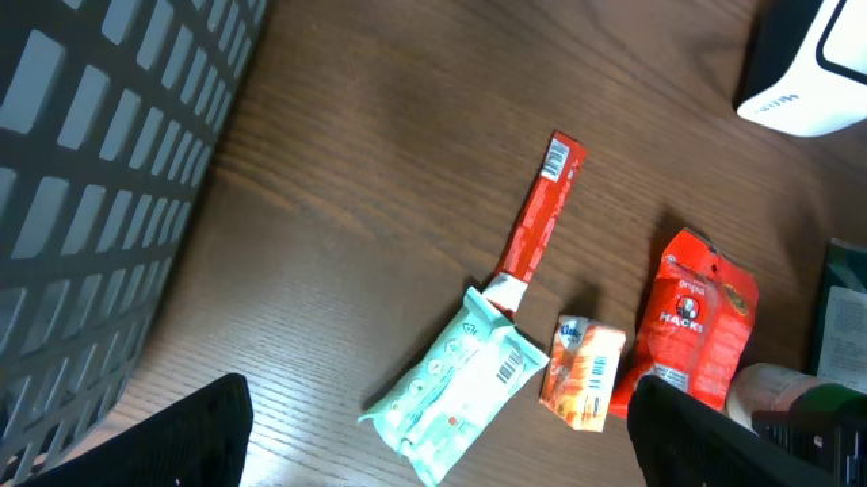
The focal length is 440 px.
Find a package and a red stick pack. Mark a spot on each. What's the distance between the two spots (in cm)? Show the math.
Package: pixel (699, 315), depth ≈ 33.3 cm
Red stick pack: pixel (566, 154), depth ≈ 35.4 cm
Difference across the image ≈ 15.9 cm
Depth difference = 35.4 - 33.3 = 2.1 cm
Total distance = √(difference across the image² + depth difference²) = √(15.9² + 2.1²) = 16.0 cm
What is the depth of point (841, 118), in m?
0.358
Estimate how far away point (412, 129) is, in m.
0.340
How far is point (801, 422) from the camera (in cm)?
29.4
